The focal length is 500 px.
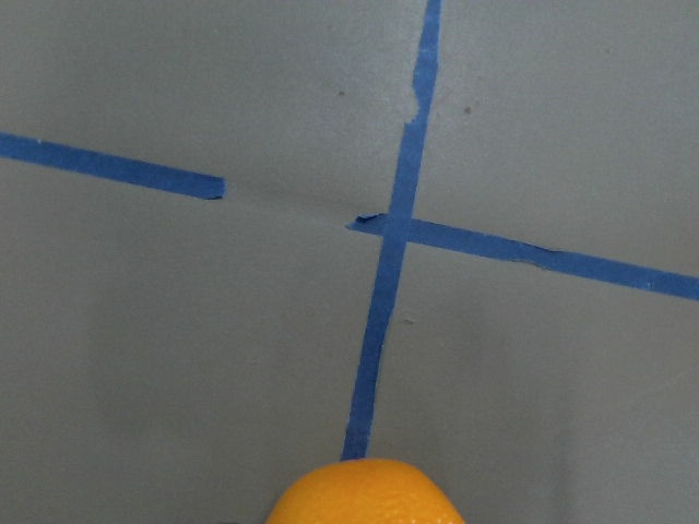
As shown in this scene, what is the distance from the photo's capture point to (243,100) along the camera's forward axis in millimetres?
208

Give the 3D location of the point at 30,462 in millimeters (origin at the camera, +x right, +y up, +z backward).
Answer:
(-118, -74, -185)

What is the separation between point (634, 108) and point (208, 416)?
0.225 m

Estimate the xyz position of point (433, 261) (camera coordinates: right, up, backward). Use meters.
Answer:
(0.034, 0.000, -0.209)

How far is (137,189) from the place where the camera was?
0.656ft

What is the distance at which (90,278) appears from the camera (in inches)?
7.65

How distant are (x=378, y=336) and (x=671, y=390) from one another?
12.7 cm

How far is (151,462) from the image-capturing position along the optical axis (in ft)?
0.619

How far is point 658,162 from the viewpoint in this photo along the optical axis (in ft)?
0.737

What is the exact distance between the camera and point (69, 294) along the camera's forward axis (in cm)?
19.3

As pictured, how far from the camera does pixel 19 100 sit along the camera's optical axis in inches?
7.83

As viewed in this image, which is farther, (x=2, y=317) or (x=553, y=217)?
(x=553, y=217)

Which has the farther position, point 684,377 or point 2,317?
point 684,377

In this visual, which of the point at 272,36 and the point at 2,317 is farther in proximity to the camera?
the point at 272,36

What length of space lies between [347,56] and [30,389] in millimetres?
182

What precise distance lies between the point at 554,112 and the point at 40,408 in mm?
240

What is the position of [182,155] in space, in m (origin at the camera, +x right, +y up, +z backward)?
(-0.068, 0.042, -0.203)

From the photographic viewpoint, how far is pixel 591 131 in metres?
0.223

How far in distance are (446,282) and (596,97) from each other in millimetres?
109

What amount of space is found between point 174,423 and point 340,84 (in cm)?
15.1

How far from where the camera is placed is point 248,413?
194mm
